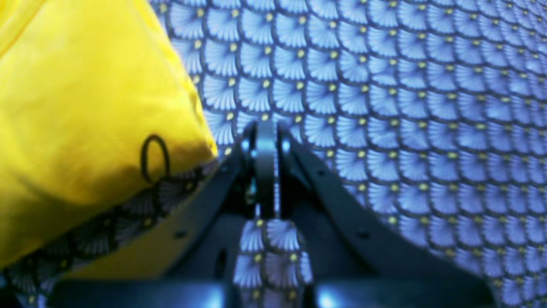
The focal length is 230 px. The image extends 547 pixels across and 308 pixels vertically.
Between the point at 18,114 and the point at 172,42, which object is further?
the point at 172,42

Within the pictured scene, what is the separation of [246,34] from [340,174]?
0.461ft

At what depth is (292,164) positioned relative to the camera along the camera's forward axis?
9.0 cm

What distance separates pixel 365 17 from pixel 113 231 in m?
0.273

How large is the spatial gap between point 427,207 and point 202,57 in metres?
0.230

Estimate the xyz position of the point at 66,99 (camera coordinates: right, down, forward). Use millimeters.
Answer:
(-109, -29, 122)

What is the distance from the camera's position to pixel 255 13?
195 mm

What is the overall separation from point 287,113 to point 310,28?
0.078 m

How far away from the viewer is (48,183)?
120 millimetres

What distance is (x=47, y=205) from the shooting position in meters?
0.124

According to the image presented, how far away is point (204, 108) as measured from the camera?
0.612 ft

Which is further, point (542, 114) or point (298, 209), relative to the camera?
point (542, 114)

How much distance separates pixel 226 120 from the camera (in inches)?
7.42

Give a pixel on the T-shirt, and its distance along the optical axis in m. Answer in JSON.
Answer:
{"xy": [86, 106], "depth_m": 0.123}

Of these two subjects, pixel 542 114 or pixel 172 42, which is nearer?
pixel 172 42

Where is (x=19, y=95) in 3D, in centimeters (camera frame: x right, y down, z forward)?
(-13.2, -3.1, 11.9)

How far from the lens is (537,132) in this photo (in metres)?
0.226

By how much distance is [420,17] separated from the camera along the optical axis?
219 mm
